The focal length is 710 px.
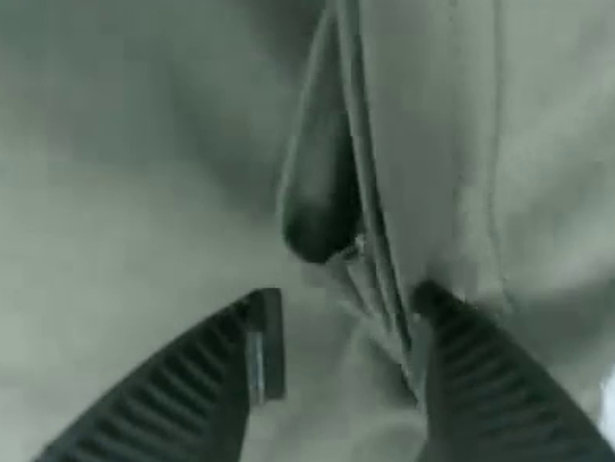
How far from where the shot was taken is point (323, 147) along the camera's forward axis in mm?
130

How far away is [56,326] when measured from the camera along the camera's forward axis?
0.15 metres

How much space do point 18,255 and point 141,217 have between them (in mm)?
27

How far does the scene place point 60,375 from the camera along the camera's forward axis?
0.500 ft

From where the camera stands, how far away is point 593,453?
8.6 cm

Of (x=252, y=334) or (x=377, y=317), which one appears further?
(x=377, y=317)

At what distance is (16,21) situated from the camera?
0.404 feet

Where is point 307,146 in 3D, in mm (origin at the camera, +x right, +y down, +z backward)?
(0, -16, -130)

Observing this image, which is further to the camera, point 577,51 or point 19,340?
point 19,340

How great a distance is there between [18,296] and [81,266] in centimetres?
1.6

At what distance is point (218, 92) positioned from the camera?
5.07 inches

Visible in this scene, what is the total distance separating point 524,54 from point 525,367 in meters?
0.05

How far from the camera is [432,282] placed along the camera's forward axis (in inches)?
5.25

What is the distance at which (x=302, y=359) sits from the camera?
0.465 ft

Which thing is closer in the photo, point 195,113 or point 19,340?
point 195,113

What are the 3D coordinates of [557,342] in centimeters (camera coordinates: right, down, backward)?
(4.8, 2.2, -13.9)

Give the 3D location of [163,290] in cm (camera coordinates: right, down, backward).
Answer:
(-2.8, 1.2, -14.3)

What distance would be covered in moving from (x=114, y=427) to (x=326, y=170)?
0.06 metres

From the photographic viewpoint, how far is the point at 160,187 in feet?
0.45

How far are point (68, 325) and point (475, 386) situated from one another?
8.6 centimetres

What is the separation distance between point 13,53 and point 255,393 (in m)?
0.07
